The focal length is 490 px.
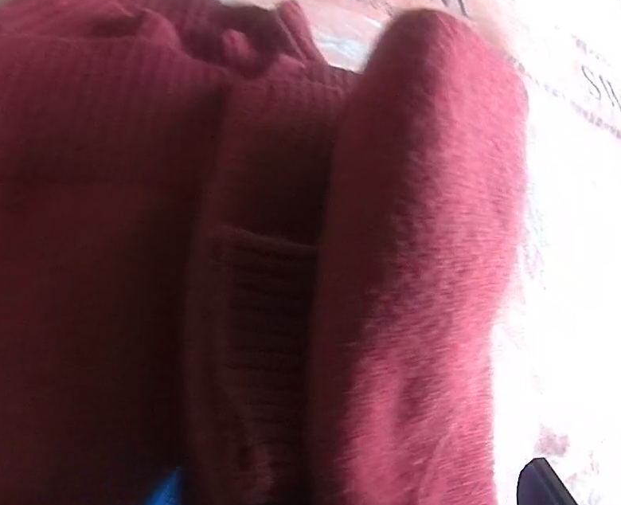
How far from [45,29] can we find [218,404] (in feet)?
0.56

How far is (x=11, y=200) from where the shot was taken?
13.9 cm

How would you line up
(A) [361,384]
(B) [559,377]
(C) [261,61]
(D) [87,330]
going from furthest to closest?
(B) [559,377], (C) [261,61], (D) [87,330], (A) [361,384]

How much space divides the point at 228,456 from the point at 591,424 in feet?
0.86

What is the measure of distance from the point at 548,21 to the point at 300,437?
0.47 m

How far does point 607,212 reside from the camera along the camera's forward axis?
0.35 meters

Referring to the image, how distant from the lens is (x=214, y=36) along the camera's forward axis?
7.89 inches

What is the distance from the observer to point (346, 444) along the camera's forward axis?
0.10 m

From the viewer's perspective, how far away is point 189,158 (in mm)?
166

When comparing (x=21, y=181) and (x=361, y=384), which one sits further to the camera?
(x=21, y=181)

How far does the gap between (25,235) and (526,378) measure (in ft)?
0.81

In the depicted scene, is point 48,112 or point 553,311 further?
point 553,311

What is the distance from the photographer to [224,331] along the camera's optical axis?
0.384 ft

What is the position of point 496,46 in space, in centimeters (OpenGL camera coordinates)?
(13.5, 16.1, -32.9)

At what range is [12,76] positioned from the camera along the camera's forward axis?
0.15m

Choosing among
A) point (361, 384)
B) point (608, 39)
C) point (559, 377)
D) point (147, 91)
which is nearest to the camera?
point (361, 384)

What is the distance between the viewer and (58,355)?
0.421 ft

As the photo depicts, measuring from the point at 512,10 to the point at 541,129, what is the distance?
0.14m

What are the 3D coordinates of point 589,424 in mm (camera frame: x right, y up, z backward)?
(178, -105, -262)

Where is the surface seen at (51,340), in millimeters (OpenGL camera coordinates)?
(-77, -23, -129)

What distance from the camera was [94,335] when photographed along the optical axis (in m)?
0.13
